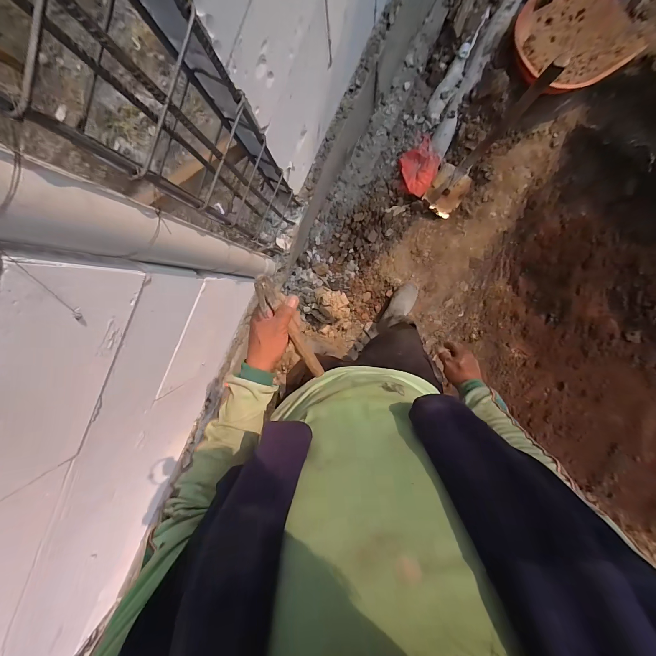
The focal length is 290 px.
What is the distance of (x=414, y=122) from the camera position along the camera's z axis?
1275mm

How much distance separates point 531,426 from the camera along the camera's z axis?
1.788 m

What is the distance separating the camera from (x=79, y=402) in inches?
17.92

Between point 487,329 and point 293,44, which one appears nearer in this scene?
point 293,44

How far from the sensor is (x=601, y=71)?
1.059 meters

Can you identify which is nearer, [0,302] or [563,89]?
[0,302]

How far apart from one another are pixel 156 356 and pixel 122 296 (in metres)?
0.215

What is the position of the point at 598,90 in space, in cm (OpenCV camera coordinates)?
(101.8, -89.2, 110.2)

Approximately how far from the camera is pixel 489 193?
4.060 feet

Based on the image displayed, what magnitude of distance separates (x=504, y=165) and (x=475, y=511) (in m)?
1.459

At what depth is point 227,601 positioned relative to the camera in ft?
0.567

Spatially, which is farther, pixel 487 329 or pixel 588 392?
pixel 588 392

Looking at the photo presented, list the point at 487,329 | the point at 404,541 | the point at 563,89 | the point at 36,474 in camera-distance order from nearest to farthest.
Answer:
the point at 404,541
the point at 36,474
the point at 563,89
the point at 487,329

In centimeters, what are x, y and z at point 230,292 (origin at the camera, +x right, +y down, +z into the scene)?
(-30.9, -11.1, 92.4)

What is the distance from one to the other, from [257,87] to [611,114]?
1.479m

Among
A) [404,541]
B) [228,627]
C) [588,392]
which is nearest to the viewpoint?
[228,627]

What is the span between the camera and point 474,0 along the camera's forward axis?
112.6 centimetres

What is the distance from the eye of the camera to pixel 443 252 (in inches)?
48.51

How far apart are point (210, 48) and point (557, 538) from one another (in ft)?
1.921

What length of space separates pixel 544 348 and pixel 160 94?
203.1cm

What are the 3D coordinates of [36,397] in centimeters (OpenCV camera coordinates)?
(-37.0, 8.8, 37.2)

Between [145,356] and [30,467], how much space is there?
0.226 meters

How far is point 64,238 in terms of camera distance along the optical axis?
31.5cm
